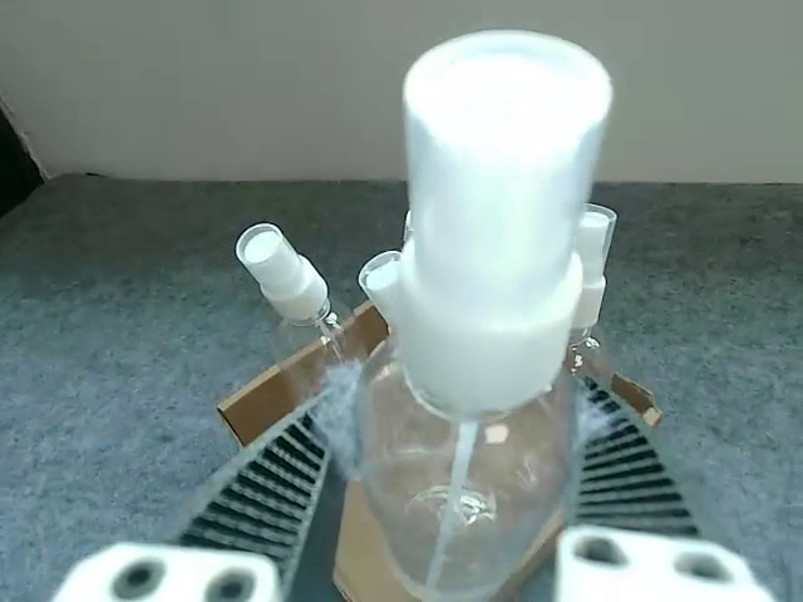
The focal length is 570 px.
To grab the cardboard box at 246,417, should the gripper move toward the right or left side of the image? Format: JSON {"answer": "left"}
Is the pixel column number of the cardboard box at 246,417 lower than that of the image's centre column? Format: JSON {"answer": "yes"}
